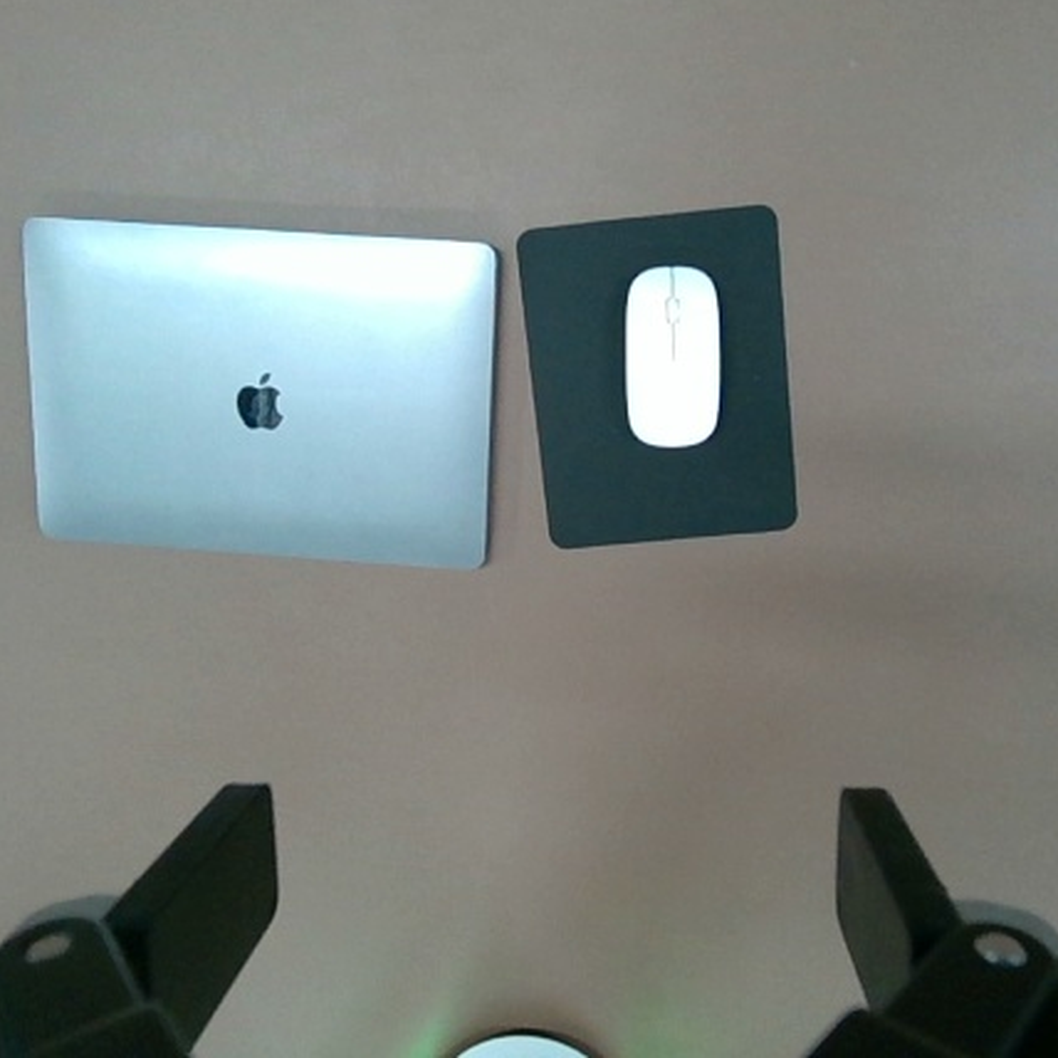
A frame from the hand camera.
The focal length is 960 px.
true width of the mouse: 0.057 m
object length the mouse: 0.114 m
